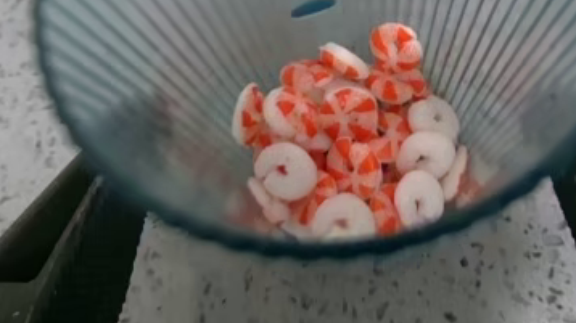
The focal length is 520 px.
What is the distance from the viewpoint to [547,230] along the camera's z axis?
0.156 m

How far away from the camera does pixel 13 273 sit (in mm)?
80

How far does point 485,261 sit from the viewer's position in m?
0.156

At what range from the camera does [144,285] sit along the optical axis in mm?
172

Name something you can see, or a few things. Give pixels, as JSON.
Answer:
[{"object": "discs", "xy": [349, 150]}]

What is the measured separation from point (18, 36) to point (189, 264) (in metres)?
0.120

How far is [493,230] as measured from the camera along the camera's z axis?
0.158m

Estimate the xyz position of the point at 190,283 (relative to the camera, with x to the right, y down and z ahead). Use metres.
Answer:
(-0.031, 0.039, 0.170)

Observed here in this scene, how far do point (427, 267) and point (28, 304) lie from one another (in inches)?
4.59

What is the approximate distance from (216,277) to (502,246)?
0.090 metres

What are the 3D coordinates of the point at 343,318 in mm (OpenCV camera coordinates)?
(17, 48, 159)

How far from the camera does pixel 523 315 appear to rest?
0.150 meters

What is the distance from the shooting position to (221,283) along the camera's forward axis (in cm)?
16.8

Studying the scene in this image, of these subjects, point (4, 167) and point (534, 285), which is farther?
point (4, 167)

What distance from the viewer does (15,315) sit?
0.072 metres
